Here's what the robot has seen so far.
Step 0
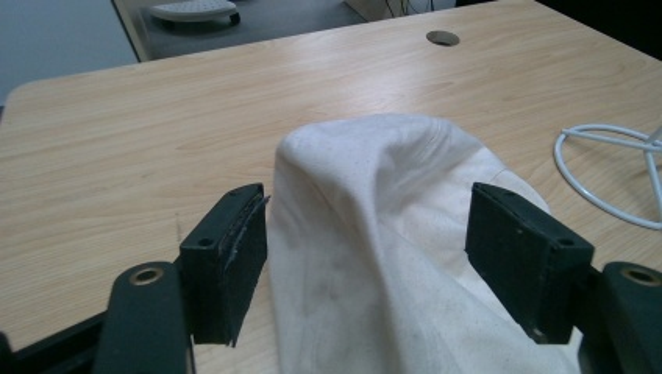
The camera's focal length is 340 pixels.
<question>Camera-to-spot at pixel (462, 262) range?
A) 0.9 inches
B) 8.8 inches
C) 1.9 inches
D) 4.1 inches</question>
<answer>B) 8.8 inches</answer>
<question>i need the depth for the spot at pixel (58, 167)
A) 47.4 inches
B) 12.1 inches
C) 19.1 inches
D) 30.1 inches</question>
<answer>B) 12.1 inches</answer>
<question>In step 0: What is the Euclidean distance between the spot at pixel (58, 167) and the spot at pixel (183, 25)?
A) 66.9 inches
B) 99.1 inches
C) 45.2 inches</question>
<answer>A) 66.9 inches</answer>
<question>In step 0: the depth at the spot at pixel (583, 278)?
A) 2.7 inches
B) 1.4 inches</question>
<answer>A) 2.7 inches</answer>
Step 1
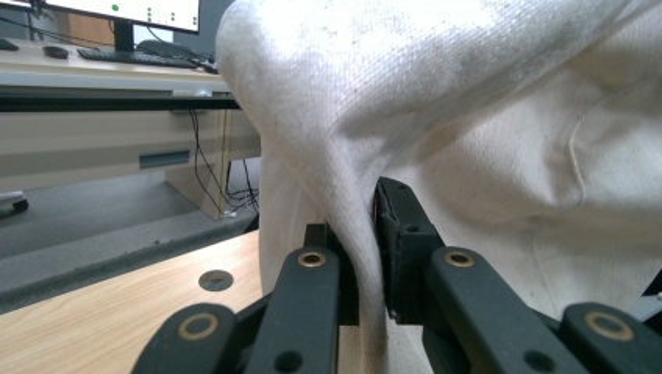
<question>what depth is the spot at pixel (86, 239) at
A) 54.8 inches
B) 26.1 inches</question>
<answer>A) 54.8 inches</answer>
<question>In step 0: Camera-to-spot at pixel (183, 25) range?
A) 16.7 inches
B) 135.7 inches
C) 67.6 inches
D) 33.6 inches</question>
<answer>C) 67.6 inches</answer>
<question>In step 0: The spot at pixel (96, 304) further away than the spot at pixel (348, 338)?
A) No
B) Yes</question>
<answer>B) Yes</answer>
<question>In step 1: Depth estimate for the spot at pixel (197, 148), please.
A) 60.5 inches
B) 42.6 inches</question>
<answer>A) 60.5 inches</answer>
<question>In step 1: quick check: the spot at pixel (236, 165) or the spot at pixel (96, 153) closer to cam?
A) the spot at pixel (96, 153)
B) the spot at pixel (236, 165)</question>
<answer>A) the spot at pixel (96, 153)</answer>
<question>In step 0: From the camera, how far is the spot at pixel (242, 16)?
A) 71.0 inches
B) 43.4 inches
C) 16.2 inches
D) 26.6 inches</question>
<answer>A) 71.0 inches</answer>
